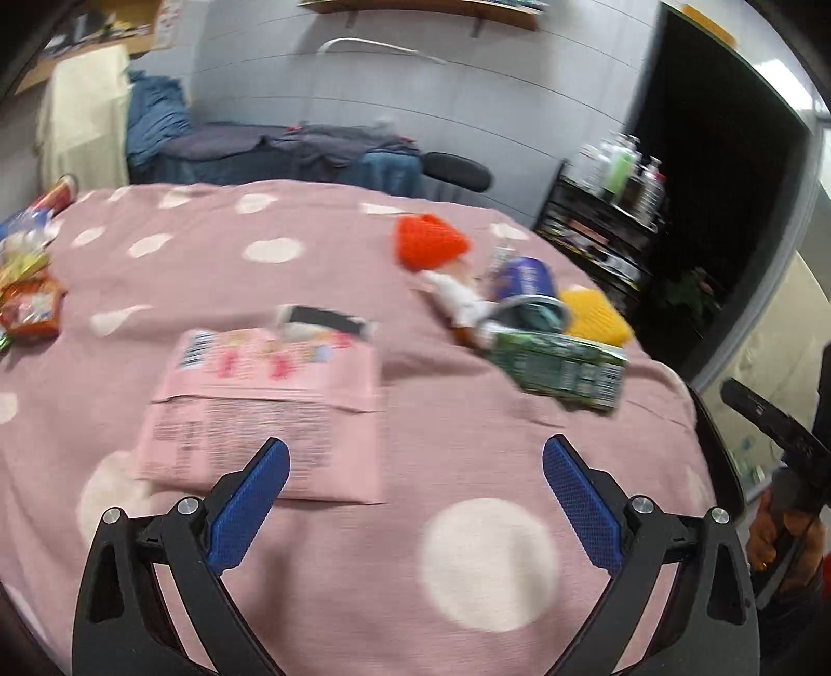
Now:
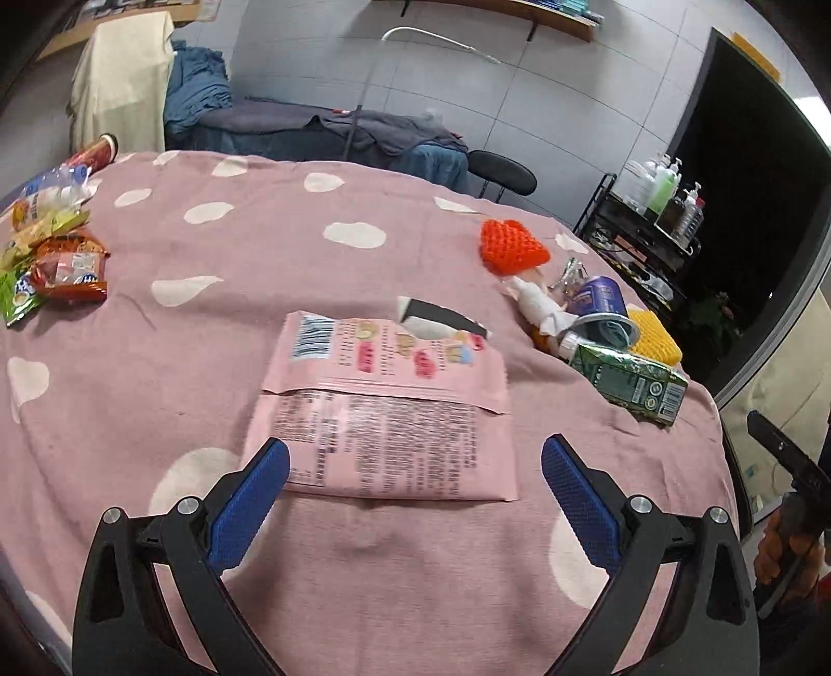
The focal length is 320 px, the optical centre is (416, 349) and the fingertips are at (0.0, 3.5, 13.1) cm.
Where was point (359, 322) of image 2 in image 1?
[236, 333]
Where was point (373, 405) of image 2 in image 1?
[228, 407]
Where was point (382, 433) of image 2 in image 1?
[233, 433]
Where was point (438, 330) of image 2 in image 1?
[309, 333]
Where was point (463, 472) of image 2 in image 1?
[311, 471]
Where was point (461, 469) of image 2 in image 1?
[309, 468]
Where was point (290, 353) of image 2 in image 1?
[174, 366]
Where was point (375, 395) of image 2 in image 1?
[231, 398]
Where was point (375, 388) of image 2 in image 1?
[232, 391]
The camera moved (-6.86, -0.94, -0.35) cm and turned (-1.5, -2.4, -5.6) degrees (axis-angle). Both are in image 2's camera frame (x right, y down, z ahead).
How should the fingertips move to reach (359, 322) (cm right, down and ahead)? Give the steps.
Same point in image 1: (236, 333)
Lens distortion: too large to triangulate
Depth ≈ 17.9 cm
Right of the camera = (x − centre x) × depth ÷ focal length = (359 − 416) × 17.9 ÷ 320 = -3.2 cm
Down from the camera = (y − centre y) × depth ÷ focal length = (322 − 349) × 17.9 ÷ 320 = -1.5 cm
Offset = (right, down, depth) − fingertips = (-3.2, -1.5, 17.9) − (0.0, 3.5, 13.1) = (-3.2, -5.0, 4.8) cm
Would closing now pinch that exact spot? no
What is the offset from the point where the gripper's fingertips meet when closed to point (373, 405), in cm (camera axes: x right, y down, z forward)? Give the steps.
Same point in image 1: (228, 407)
Lens distortion: too large to triangulate
Depth ≈ 14.3 cm
Right of the camera = (x − centre x) × depth ÷ focal length = (373 − 416) × 14.3 ÷ 320 = -1.9 cm
Down from the camera = (y − centre y) × depth ÷ focal length = (405 − 349) × 14.3 ÷ 320 = 2.5 cm
Offset = (right, down, depth) − fingertips = (-1.9, 2.5, 14.3) − (0.0, 3.5, 13.1) = (-1.9, -1.0, 1.2) cm
Would closing now pinch that exact spot? maybe
